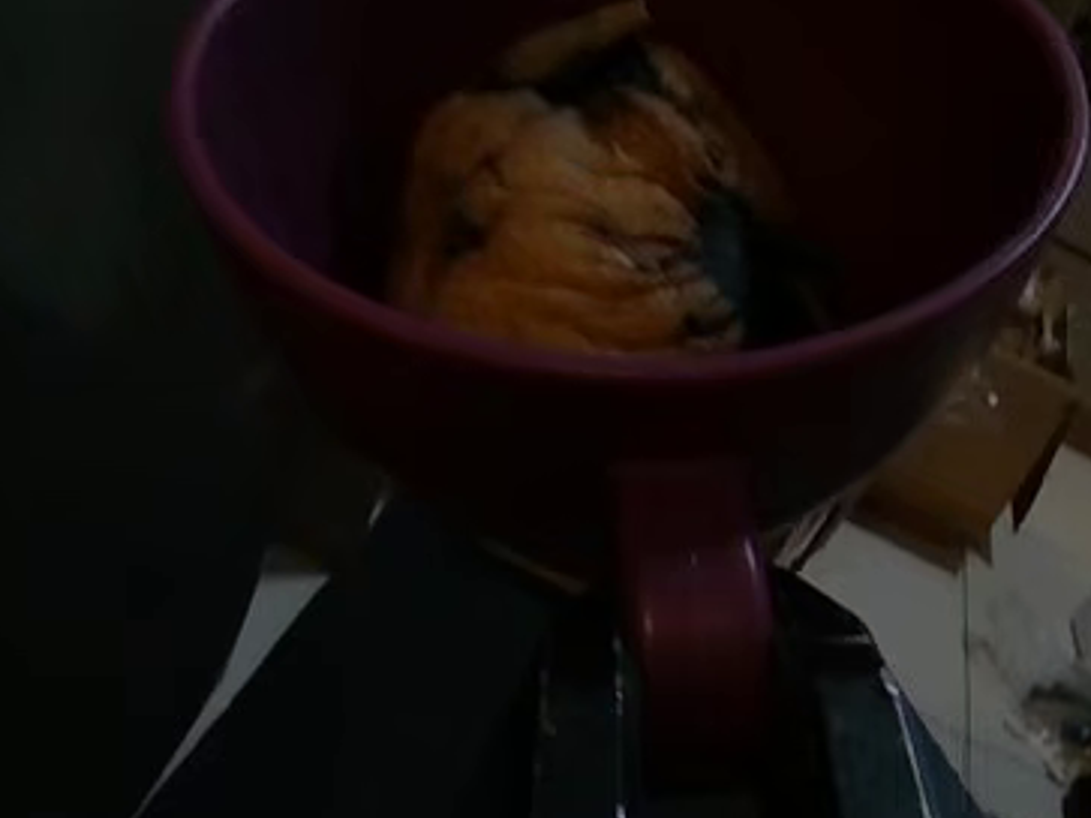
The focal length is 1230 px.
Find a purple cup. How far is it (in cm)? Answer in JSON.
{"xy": [635, 422], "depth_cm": 10.2}
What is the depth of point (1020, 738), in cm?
136.8
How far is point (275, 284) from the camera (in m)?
0.104
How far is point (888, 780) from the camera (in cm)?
7.6
